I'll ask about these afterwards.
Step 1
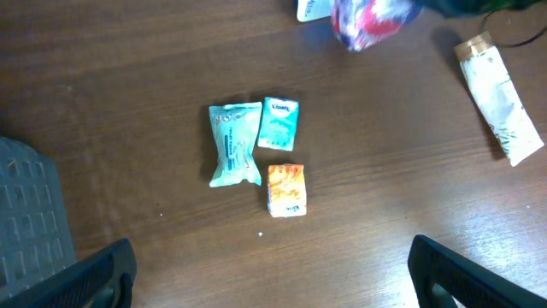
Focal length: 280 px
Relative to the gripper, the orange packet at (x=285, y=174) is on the right.
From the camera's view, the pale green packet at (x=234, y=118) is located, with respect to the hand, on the left.
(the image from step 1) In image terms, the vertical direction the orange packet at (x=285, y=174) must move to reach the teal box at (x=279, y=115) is up.
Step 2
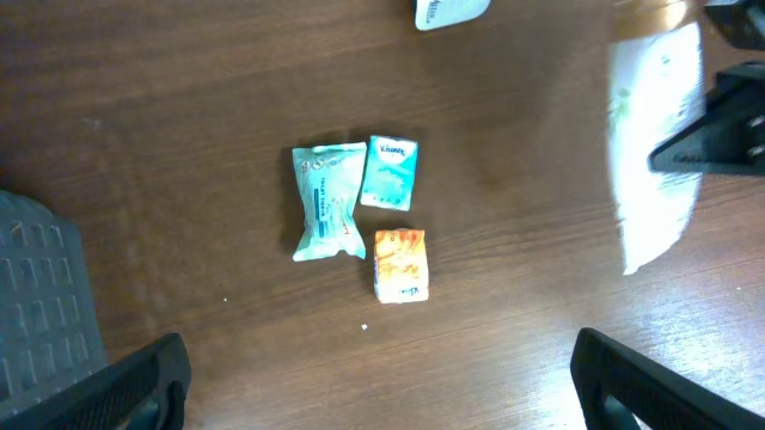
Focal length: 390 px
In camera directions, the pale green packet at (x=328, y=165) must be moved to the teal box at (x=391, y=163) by 6.5 cm to the right, 0.5 cm up and 1.7 cm forward.
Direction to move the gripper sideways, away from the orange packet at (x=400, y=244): left.
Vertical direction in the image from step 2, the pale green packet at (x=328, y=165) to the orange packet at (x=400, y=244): down.
